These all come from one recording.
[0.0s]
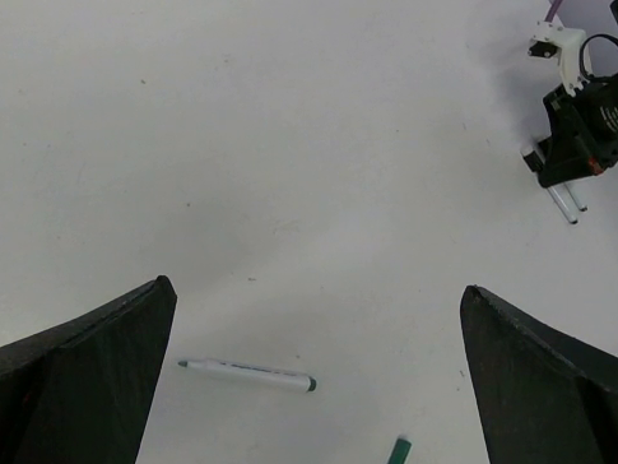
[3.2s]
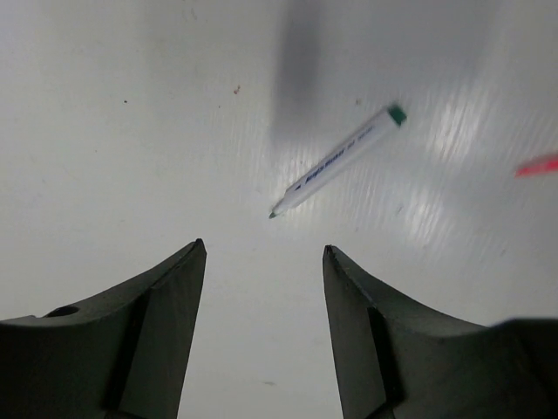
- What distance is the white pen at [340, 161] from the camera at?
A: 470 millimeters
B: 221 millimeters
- B
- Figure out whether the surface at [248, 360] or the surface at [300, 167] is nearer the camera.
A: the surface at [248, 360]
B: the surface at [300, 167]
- B
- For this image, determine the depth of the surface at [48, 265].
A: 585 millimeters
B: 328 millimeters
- B
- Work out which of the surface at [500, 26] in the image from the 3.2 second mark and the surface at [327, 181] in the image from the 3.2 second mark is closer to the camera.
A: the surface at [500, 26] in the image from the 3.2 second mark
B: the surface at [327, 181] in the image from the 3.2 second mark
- A
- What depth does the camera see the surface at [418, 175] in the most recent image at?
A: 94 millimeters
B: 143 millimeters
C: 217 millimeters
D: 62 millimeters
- C
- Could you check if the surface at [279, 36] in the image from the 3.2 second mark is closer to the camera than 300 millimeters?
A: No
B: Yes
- B
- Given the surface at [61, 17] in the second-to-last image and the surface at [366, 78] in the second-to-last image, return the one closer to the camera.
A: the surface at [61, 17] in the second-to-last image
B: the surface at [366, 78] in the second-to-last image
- A
